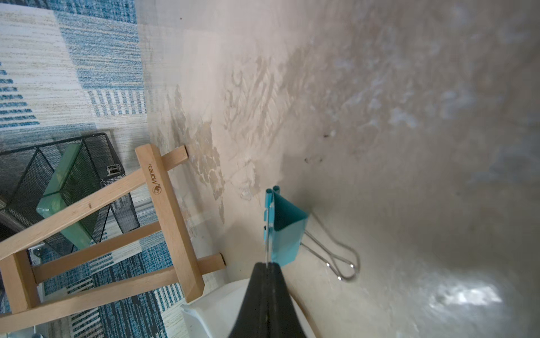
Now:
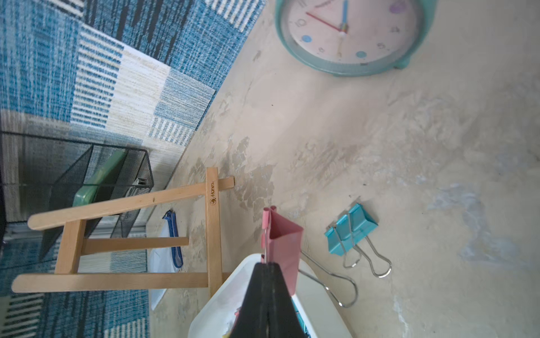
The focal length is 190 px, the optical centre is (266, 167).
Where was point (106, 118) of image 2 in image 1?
[31, 112]
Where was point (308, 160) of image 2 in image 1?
[241, 104]
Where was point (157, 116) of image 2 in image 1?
[89, 88]
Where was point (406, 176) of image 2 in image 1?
[410, 102]
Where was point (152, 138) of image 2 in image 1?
[103, 117]
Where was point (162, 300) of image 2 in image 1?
hidden
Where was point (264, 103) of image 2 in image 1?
[174, 21]
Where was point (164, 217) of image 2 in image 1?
hidden
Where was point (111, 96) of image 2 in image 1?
[12, 83]
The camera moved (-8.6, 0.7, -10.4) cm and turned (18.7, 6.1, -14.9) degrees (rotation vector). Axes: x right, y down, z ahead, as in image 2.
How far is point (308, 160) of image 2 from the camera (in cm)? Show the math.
In image 1: (241, 104)
Lens distortion: small
With the camera's turn undone = (241, 104) rotated by (-18.7, -6.1, 14.9) degrees = (231, 160)
Shift in x = 231 − 308 = -77 px
Pixels from centre = 231 − 266 = -35 px
Depth = (focal length × move right − pixels from centre × move ahead) ÷ shift = (190 × (-8.6) − (-35) × (-10.4)) ÷ (-77) = (-1634 − 364) ÷ (-77) = -1998 ÷ (-77) = 25.9 cm
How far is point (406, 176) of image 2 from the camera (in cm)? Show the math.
In image 1: (410, 102)
Lens distortion: small
With the camera's turn undone = (410, 102) rotated by (-18.7, -6.1, 14.9) degrees = (381, 200)
Shift in x = 381 − 406 = -25 px
Pixels from centre = 381 − 266 = 115 px
Depth = (focal length × move right − pixels from centre × move ahead) ÷ shift = (190 × (-8.6) − 115 × (-10.4)) ÷ (-25) = (-1634 − (-1196)) ÷ (-25) = -438 ÷ (-25) = 17.5 cm
